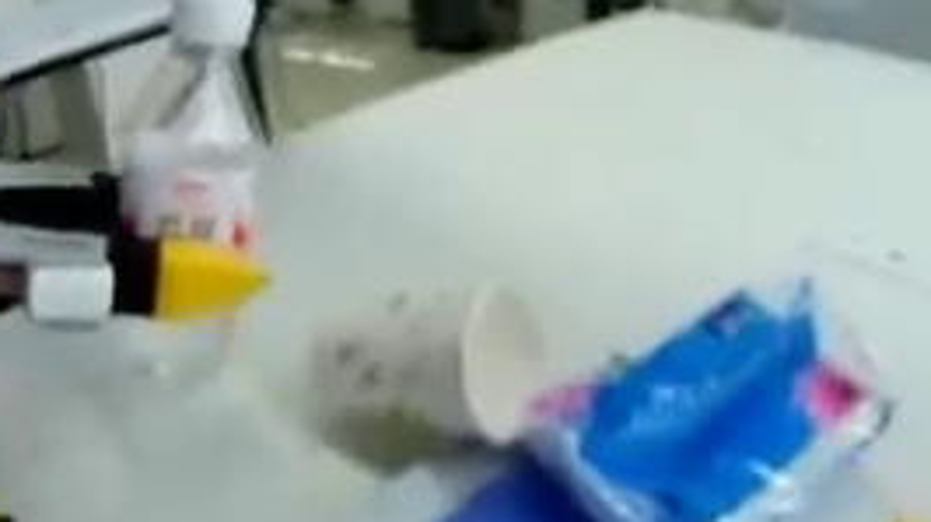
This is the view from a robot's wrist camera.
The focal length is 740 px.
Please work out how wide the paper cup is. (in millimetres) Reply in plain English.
Width-wise, the paper cup comes in at 53mm.
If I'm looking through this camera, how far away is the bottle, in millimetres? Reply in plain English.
From the viewpoint of this photo, the bottle is 274mm away.
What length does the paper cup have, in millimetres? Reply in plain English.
The estimate for the length of the paper cup is 94mm.
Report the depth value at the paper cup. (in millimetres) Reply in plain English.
In camera coordinates, the paper cup has a depth of 271mm.
